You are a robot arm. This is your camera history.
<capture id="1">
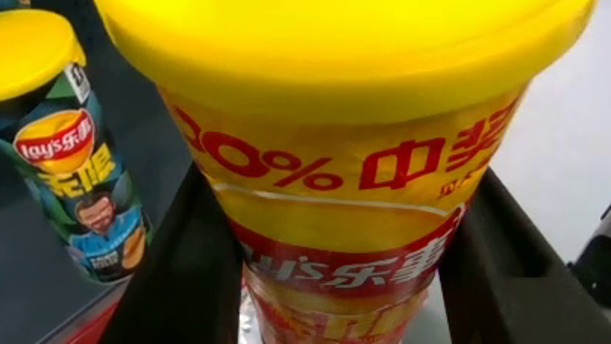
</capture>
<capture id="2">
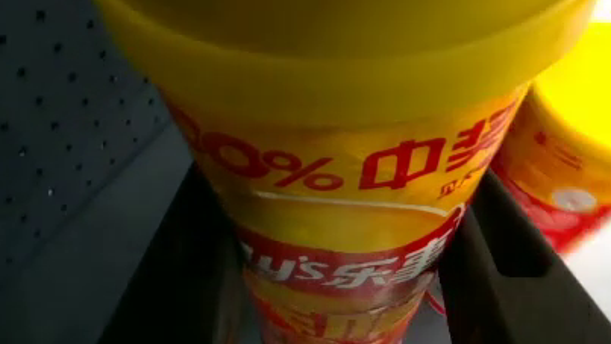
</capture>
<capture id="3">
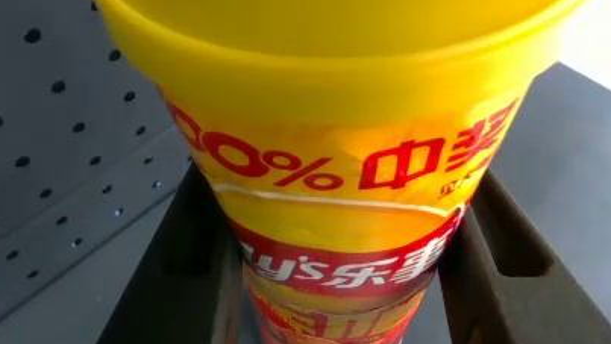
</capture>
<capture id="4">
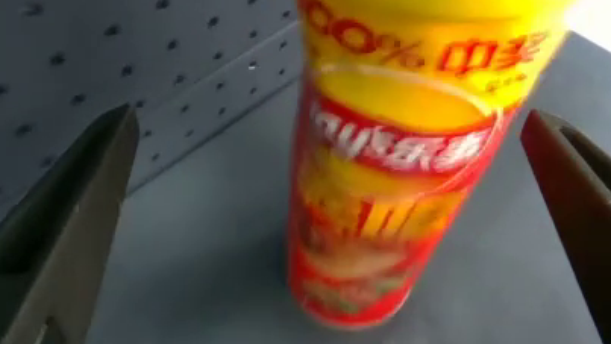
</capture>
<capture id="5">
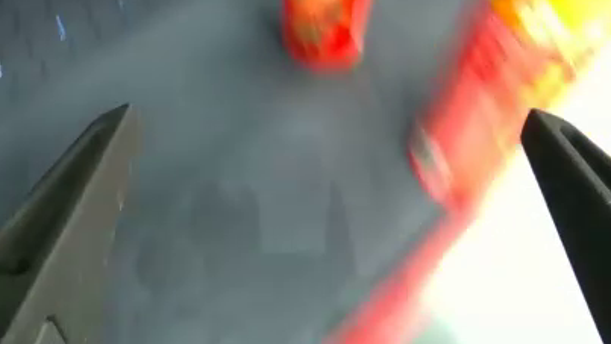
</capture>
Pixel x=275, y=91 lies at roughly 391 mm from the camera.
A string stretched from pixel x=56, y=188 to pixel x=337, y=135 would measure 290 mm.
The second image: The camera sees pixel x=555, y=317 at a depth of 73 mm.
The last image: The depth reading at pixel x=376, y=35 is 421 mm.
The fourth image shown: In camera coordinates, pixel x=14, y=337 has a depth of 69 mm.
